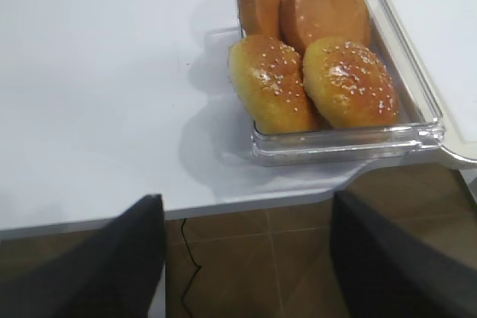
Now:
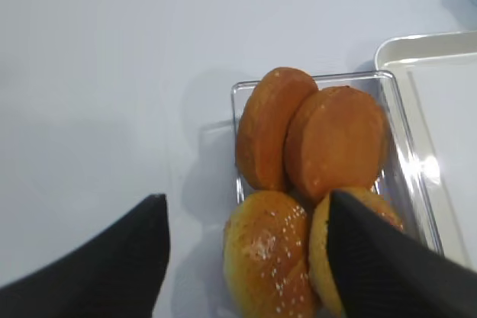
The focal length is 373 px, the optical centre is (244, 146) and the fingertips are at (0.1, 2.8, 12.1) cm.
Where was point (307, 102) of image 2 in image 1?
out of view
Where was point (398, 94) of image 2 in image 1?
out of view
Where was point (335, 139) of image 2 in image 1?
[324, 4]
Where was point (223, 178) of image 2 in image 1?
[225, 65]
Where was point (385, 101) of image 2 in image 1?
out of view
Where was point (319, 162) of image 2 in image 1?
[311, 19]
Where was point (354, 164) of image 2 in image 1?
[342, 31]
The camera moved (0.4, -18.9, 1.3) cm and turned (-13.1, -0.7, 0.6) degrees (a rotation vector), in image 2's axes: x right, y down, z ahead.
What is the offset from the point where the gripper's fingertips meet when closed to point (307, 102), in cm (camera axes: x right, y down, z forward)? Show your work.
Match in image 1: out of view, so can't triangulate
Depth: about 27.5 cm
Right of the camera = (x - centre x) * depth / focal length = (307 - 244) * 27.5 / 373 = 4.6 cm
Down from the camera = (y - centre y) * depth / focal length = (102 - 146) * 27.5 / 373 = -3.2 cm
Offset = (right, down, depth) - fingertips = (4.6, -3.2, 27.5) - (0.1, 2.8, 12.1) = (4.5, -6.0, 15.4) cm
Between the fingers? no
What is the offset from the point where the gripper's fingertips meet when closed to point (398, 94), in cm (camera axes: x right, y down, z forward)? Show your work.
Match in image 1: out of view, so can't triangulate
Depth: about 31.5 cm
Right of the camera = (x - centre x) * depth / focal length = (398 - 244) * 31.5 / 373 = 13.0 cm
Down from the camera = (y - centre y) * depth / focal length = (94 - 146) * 31.5 / 373 = -4.4 cm
Offset = (right, down, depth) - fingertips = (13.0, -4.4, 31.5) - (0.1, 2.8, 12.1) = (12.9, -7.2, 19.4) cm
Between the fingers? no
